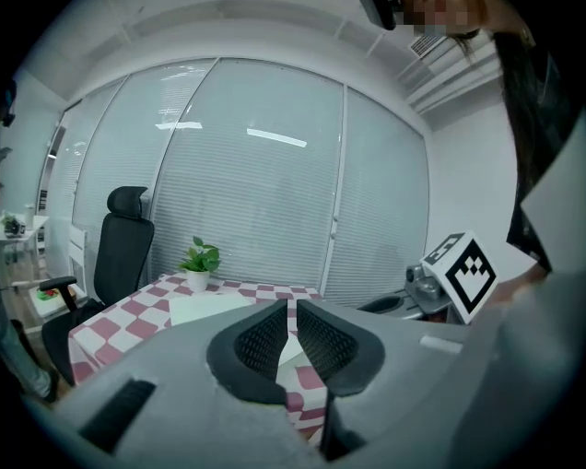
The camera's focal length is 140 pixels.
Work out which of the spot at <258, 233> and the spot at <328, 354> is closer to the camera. spot at <328, 354>
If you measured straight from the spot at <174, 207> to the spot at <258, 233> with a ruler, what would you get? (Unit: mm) 510
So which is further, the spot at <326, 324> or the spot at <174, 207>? spot at <174, 207>
